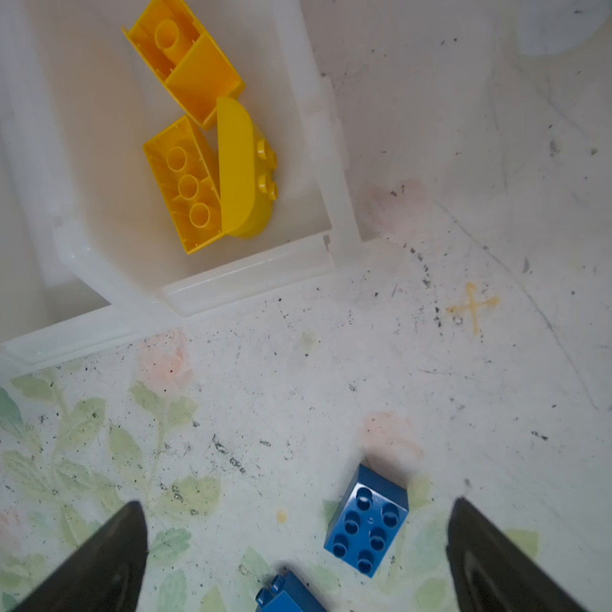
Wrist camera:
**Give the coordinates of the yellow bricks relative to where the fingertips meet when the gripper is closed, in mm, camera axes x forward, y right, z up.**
(104, -52, 129)

